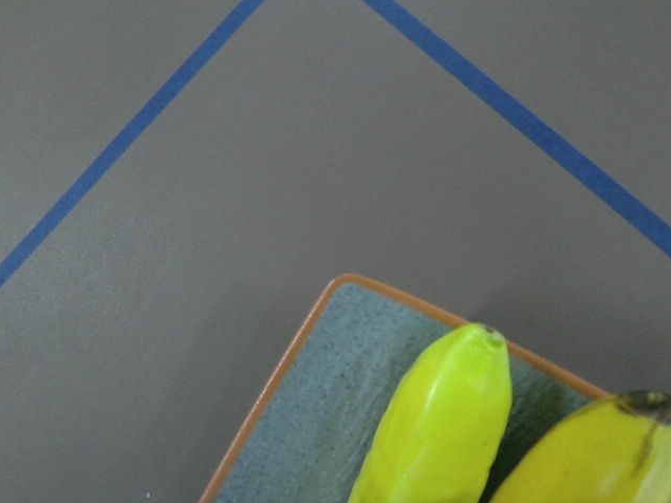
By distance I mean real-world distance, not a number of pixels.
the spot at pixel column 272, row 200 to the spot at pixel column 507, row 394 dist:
15.1cm
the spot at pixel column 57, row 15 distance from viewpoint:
29.2cm
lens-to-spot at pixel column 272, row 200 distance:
25.4cm
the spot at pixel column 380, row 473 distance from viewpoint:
15.7cm
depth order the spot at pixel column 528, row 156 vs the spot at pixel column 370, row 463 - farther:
the spot at pixel column 528, row 156
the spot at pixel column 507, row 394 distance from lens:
15.3cm
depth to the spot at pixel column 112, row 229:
27.0cm
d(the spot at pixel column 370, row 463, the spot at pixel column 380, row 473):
0.7cm
